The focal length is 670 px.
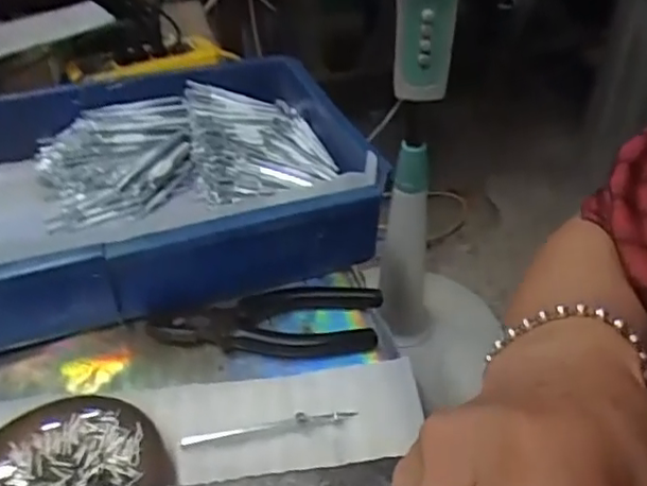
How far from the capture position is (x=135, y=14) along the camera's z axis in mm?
853

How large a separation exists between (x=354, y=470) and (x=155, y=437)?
0.456ft

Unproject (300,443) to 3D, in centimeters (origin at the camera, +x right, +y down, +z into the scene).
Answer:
(-1.4, 12.4, 41.5)

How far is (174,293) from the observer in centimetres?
48.6

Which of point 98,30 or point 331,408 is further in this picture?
point 98,30

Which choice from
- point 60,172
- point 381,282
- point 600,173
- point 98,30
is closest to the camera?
point 60,172

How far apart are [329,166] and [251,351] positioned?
191mm

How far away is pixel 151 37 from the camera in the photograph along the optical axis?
2.876ft

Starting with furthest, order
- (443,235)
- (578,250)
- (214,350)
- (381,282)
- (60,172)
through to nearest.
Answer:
(443,235) > (381,282) > (60,172) > (214,350) > (578,250)

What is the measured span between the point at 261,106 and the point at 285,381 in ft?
1.122

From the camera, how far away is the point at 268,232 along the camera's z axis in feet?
1.536

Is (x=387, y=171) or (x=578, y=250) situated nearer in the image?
(x=578, y=250)

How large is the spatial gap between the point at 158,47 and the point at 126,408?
23.18 inches

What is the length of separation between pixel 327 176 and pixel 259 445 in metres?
0.240

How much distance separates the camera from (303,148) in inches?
24.00

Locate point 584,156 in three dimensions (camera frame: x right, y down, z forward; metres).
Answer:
(0.511, -0.169, 1.307)

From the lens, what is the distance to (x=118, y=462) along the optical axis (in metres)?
0.395

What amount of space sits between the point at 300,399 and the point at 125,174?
307 mm

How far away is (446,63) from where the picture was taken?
2.813 ft

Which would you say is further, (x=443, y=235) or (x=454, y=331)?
(x=443, y=235)

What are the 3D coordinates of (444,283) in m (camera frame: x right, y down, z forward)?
(0.238, 0.080, 1.307)

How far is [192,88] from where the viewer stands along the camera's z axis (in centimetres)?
69.8

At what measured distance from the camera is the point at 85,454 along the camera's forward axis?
1.318 feet
